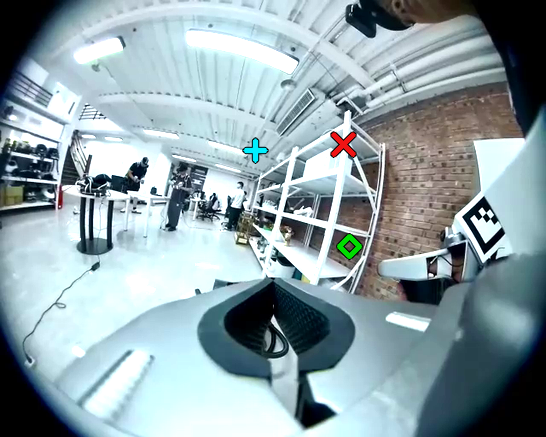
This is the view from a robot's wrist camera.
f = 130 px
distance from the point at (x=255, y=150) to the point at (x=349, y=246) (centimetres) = 424.0
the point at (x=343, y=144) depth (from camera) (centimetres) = 85.0
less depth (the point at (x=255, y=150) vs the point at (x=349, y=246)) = point at (x=349, y=246)
